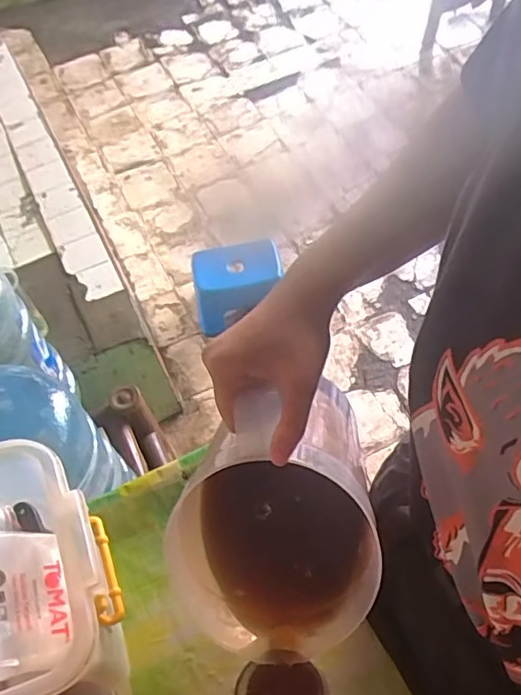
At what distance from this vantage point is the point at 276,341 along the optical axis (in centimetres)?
35.9

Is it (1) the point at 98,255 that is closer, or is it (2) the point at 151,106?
(1) the point at 98,255

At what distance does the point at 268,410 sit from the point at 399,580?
18.9 centimetres

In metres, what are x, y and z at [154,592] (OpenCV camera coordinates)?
(-0.125, 0.293, 0.627)

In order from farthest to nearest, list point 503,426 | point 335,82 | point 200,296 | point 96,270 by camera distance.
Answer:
point 335,82
point 200,296
point 96,270
point 503,426

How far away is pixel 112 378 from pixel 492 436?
1.218 m

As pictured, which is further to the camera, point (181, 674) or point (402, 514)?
point (181, 674)

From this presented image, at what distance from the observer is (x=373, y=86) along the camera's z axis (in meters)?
2.374

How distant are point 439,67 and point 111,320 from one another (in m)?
1.774

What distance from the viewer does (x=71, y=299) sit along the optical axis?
1415 millimetres

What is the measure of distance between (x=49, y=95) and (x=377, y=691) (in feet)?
8.745

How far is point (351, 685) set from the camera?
0.532m

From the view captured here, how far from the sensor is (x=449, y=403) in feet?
0.785

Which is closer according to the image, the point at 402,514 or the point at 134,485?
the point at 402,514

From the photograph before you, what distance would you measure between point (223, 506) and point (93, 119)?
237.9 centimetres

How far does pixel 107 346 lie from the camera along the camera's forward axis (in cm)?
133.3

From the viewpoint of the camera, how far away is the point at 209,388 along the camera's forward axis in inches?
63.57

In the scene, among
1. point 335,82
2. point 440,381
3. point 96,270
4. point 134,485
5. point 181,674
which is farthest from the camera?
point 335,82

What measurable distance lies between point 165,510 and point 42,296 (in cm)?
86.7

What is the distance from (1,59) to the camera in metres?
2.118

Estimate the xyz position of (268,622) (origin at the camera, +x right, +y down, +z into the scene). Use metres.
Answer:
(0.006, 0.222, 0.411)

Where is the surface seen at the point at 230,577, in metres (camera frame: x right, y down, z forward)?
(-0.024, 0.188, 0.427)

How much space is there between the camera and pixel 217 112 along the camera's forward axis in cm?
241.5
